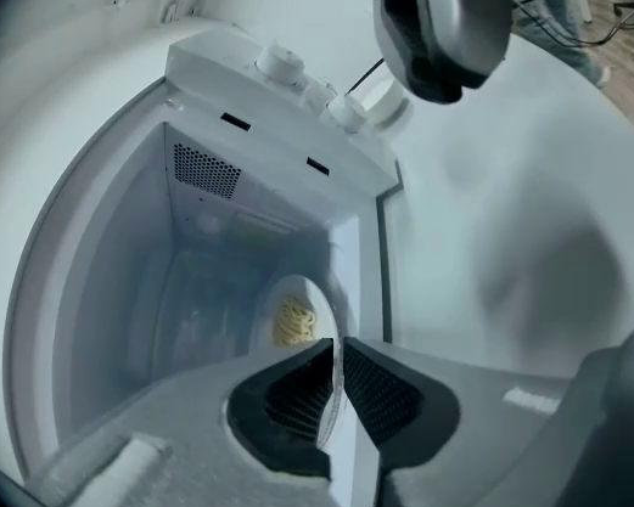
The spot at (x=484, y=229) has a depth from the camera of 0.111 meters.
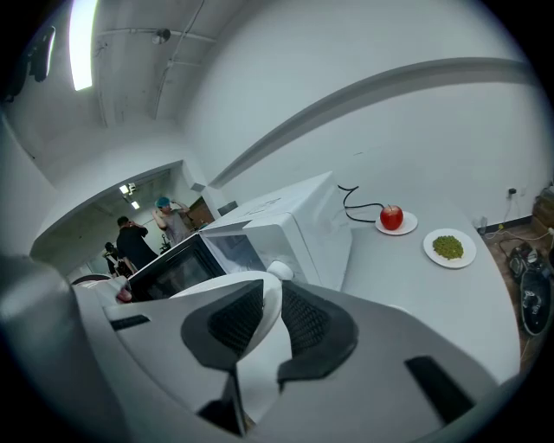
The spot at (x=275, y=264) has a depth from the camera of 0.188 meters.
